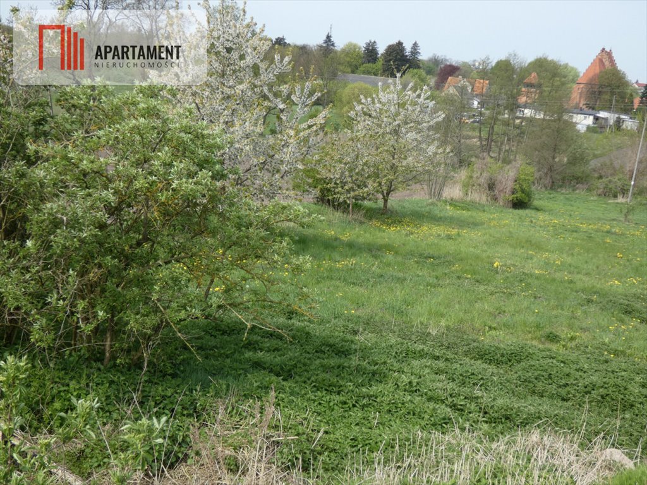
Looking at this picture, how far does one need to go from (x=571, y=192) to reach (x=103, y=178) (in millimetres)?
32618

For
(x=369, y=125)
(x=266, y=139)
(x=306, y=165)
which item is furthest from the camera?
(x=369, y=125)

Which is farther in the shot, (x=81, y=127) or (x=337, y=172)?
(x=337, y=172)

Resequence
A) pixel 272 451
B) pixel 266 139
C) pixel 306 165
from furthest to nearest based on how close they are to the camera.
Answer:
pixel 306 165 > pixel 266 139 > pixel 272 451

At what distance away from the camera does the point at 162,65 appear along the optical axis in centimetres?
956

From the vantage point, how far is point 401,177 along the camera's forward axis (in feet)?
50.5

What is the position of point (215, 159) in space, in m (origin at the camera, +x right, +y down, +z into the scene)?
(-0.99, -0.76, 4.40)

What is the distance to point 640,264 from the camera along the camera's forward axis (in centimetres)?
1175

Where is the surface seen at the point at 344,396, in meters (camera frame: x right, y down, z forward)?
(0.18, 1.38, 4.33)

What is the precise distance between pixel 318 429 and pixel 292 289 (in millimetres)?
3571

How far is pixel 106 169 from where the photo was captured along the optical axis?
3881 mm

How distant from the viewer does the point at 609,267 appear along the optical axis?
36.7ft

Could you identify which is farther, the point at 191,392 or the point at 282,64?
the point at 282,64

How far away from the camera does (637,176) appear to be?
96.0 feet

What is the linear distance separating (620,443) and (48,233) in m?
4.98

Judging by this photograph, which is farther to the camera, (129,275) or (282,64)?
(282,64)

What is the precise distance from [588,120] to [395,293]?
65.3 meters

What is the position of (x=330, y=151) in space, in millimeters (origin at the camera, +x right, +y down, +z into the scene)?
(207, -2579, 13773)

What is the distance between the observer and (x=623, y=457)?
3.72m

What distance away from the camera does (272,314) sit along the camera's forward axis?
614 cm

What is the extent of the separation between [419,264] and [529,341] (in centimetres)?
367

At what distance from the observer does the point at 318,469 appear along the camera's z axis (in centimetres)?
341

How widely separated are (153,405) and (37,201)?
1825 millimetres
